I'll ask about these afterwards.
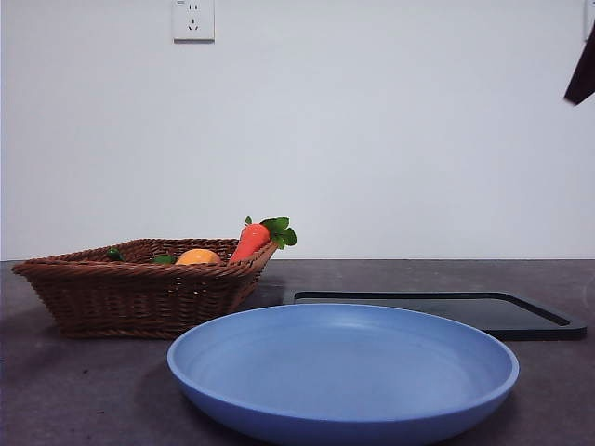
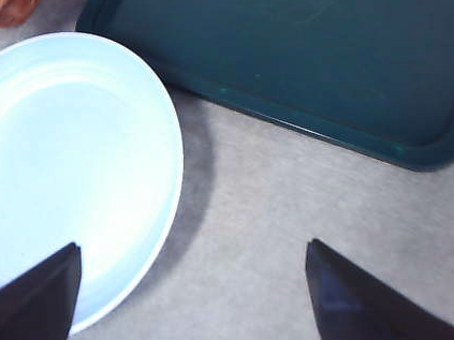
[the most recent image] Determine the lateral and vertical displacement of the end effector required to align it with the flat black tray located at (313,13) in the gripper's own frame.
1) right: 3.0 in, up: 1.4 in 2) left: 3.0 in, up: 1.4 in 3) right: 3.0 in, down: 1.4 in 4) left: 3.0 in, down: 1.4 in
1) right: 3.0 in, up: 1.4 in
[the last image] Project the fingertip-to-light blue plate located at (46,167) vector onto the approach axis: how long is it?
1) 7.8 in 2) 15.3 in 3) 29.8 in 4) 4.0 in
1) 7.8 in
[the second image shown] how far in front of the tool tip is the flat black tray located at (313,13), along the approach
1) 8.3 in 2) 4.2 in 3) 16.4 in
1) 8.3 in
